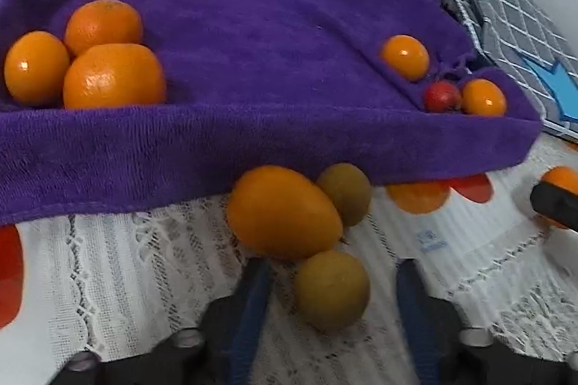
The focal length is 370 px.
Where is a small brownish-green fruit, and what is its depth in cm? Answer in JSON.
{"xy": [333, 289], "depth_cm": 11.3}
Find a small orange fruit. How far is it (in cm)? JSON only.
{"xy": [405, 55], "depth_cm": 23.0}
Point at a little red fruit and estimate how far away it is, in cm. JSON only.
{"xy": [442, 96], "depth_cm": 21.4}
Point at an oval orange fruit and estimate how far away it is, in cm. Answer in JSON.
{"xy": [283, 211], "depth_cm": 11.9}
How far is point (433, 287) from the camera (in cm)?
15.3
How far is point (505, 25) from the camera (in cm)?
38.2
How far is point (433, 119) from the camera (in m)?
0.169
